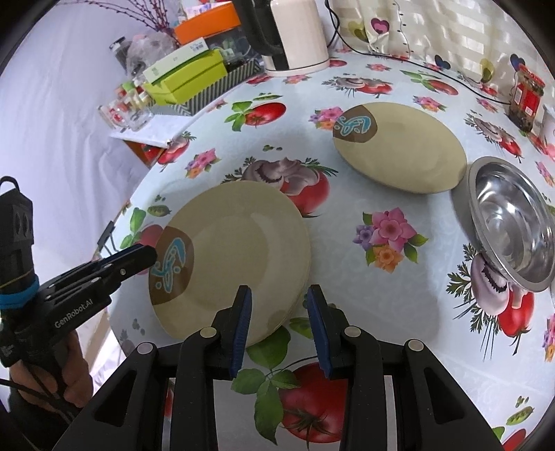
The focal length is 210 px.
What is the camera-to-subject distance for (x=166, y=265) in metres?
0.179

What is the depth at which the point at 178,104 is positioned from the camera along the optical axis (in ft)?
1.149

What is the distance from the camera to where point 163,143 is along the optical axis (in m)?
0.358

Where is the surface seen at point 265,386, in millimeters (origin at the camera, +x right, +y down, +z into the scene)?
(-8, 109, 127)

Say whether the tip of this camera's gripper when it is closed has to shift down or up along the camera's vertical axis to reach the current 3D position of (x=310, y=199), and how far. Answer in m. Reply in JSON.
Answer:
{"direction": "up", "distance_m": 0.069}

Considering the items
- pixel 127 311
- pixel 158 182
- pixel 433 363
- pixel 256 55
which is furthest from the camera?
pixel 256 55

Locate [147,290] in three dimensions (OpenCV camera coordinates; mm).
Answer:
(-140, 59, 196)

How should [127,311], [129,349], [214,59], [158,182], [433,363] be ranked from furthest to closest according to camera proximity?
[214,59] → [158,182] → [127,311] → [129,349] → [433,363]

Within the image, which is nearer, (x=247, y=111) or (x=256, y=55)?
(x=247, y=111)

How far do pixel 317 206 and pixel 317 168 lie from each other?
0.153 feet

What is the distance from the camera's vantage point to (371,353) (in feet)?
0.204

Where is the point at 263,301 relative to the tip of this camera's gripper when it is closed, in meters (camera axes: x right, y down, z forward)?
(-0.011, 0.011, 0.021)

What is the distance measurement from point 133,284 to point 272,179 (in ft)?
0.661

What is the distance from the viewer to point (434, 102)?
0.700 feet

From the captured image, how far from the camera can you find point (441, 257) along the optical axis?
0.429 feet

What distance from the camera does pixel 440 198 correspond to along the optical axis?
5.97 inches

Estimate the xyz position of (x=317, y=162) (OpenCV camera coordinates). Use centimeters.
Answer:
(4.2, -7.6, 20.8)

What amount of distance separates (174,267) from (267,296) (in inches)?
3.67

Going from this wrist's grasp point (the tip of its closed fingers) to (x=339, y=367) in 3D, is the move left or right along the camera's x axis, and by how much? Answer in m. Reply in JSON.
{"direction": "right", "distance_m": 0.021}

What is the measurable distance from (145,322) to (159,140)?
0.364m

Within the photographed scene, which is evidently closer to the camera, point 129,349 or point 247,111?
point 129,349

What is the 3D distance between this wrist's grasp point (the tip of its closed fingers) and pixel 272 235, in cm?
5.4

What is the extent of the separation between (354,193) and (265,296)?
0.116 metres

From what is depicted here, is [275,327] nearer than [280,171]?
Yes

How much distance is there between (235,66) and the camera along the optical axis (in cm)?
39.4

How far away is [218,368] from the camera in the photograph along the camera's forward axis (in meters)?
0.063

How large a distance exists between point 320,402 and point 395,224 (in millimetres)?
147
